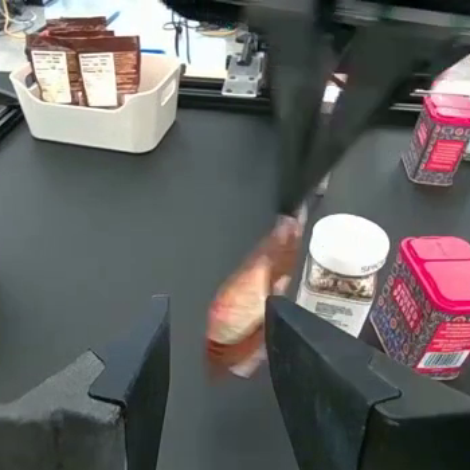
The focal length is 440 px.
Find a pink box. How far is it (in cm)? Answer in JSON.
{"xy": [443, 301], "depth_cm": 25.9}
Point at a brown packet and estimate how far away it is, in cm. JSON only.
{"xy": [109, 54], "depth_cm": 49.6}
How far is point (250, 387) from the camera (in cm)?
30.5
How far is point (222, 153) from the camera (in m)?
0.549
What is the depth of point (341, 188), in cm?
48.9
